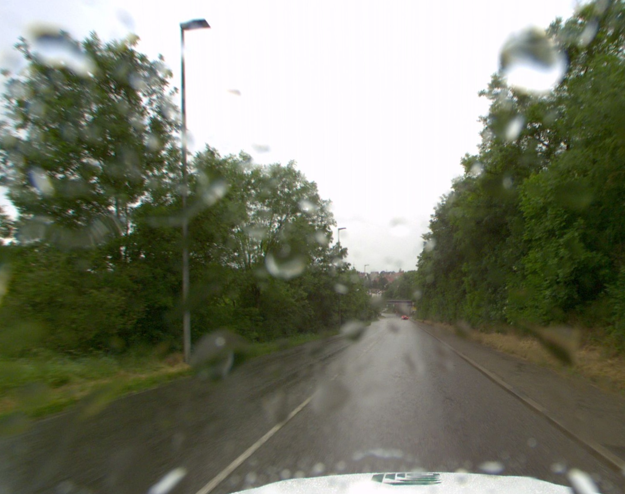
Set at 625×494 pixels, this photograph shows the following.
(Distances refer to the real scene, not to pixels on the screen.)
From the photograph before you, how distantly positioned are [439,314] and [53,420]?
173 feet

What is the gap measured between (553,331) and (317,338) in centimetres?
1735

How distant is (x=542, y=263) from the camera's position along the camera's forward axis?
44.1 feet

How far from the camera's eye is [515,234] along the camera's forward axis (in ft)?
54.5

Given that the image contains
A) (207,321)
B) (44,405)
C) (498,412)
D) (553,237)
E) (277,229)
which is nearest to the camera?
(498,412)

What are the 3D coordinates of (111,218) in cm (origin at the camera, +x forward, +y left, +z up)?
(1542, 619, 74)

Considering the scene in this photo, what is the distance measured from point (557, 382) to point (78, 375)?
10.6 meters

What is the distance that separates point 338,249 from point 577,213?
28404mm

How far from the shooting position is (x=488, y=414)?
5.78 m

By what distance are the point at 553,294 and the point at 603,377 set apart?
5234 mm

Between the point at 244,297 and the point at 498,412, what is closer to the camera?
the point at 498,412

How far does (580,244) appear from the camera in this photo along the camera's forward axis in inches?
420

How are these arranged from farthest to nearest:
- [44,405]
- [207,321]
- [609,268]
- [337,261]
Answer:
[337,261] > [207,321] > [609,268] > [44,405]

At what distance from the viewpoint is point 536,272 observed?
14830mm

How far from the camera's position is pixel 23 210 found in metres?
16.5

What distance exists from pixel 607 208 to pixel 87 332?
48.9 ft

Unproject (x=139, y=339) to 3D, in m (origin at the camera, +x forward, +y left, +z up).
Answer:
(16.33, 6.00, -3.37)

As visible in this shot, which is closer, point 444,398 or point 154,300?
point 444,398

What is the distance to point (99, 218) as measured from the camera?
1425 centimetres

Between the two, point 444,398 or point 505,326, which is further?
point 505,326

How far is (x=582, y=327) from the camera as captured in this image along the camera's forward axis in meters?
11.5

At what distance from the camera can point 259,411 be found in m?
6.95

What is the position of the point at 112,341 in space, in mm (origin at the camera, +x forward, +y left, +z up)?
(13543, 5705, -2827)
